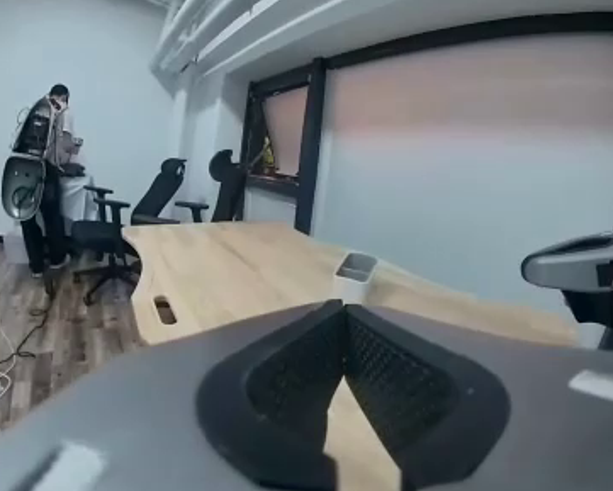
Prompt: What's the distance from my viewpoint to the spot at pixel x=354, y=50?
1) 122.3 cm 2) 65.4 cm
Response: 1)

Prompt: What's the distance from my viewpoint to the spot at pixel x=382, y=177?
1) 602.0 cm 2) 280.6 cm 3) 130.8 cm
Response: 3)

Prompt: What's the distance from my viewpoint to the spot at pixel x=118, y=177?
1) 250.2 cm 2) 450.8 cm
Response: 1)

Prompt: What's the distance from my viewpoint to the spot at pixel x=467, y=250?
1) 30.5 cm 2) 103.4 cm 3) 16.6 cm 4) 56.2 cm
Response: 2)

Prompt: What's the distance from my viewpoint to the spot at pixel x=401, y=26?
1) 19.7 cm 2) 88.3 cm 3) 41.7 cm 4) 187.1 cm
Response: 2)

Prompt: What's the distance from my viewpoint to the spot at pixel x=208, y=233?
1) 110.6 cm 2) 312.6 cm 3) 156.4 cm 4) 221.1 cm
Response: 1)

